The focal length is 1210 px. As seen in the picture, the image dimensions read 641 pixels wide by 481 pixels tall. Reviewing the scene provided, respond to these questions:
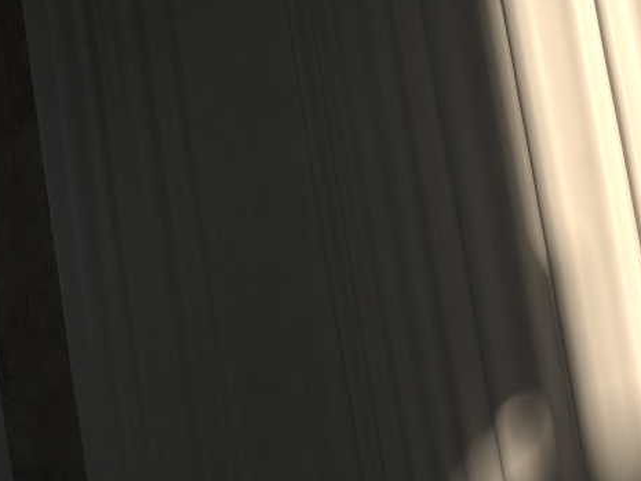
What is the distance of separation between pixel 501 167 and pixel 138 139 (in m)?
3.11

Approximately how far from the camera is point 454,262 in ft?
25.5

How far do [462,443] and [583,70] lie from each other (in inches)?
93.4

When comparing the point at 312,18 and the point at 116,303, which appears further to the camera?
the point at 116,303

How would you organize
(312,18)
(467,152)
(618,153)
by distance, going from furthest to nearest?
(312,18), (467,152), (618,153)

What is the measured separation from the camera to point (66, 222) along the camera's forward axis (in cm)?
969

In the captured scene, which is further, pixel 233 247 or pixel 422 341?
pixel 233 247

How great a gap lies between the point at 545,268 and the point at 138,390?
338cm

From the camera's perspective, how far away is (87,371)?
949 centimetres

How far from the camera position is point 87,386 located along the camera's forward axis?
948 cm

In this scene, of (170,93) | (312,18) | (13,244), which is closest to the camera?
(312,18)

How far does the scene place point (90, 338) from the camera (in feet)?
31.0

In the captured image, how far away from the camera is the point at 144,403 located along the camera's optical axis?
30.0 ft

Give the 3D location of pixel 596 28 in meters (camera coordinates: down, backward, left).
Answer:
(-1.24, -7.32, -1.63)

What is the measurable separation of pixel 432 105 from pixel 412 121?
0.18 meters

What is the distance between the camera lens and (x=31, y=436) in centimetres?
1006

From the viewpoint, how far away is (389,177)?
800cm

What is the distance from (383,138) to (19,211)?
12.1 ft

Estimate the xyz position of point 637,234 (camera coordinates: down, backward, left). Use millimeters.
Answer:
(-27, -7100, -1845)

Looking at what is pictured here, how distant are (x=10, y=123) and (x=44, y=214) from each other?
88 cm

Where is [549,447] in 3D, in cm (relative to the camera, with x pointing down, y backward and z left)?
(125, -723, -138)

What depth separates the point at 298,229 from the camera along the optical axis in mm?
8389

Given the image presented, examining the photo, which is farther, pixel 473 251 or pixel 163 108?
pixel 163 108
